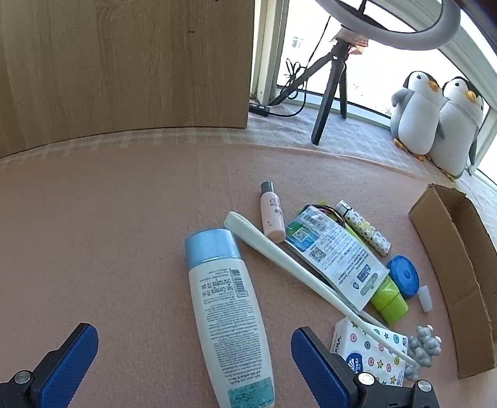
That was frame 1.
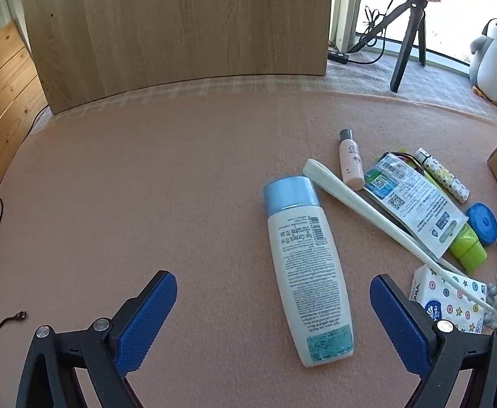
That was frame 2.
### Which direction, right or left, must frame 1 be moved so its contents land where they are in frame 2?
right

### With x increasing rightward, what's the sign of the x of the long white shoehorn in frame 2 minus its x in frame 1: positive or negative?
positive

